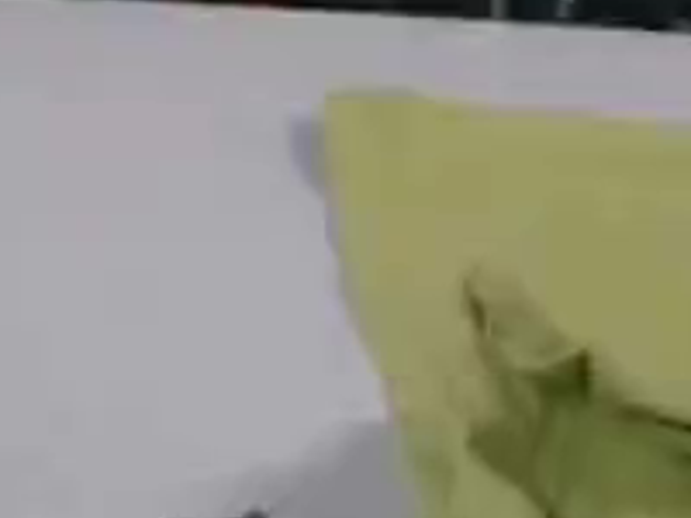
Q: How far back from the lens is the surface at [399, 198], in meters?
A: 0.407
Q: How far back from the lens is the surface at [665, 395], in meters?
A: 0.296
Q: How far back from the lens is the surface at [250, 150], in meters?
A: 0.435
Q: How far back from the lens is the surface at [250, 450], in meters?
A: 0.282
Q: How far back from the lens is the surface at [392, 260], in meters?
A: 0.367
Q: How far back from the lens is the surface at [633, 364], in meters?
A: 0.320
